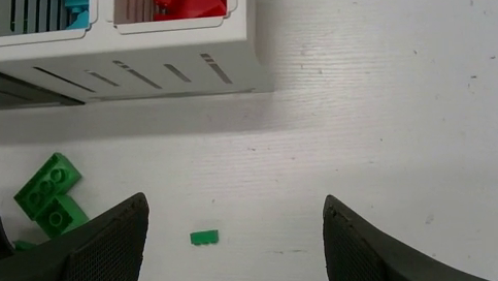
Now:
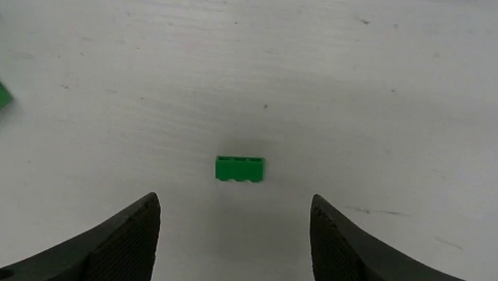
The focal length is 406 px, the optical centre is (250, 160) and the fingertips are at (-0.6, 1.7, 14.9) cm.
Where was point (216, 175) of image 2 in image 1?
[191, 243]
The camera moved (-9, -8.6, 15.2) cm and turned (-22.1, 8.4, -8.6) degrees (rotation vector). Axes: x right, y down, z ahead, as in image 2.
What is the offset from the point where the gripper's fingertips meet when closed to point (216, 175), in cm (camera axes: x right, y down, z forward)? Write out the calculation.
Same point in image 1: (191, 243)
Lens distortion: small
Corrected for the turn = (191, 243) rotated by (22.1, -8.4, 8.6) degrees = (128, 70)
Shift in y = 70 − 175 = -105 px
Pixels from centre = 70 − 160 = -90 px
Depth = (focal length × move down − pixels from centre × move ahead) / shift = (406 × (-8.6) − (-90) × 15.2) / (-105) = (-3491.6 − (-1368)) / (-105) = -2123.6 / (-105) = 20.2 cm
Right of the camera = (x − centre x) × depth / focal length = (216 − 250) × 20.2 / 406 = -1.7 cm
Down from the camera = (y − centre y) × depth / focal length = (175 − 160) × 20.2 / 406 = 0.7 cm
Offset = (right, down, depth) − fingertips = (-1.7, 0.7, 20.2) − (-0.6, 1.7, 14.9) = (-1.1, -1.0, 5.3) cm
Is that point where the fingertips would close? no
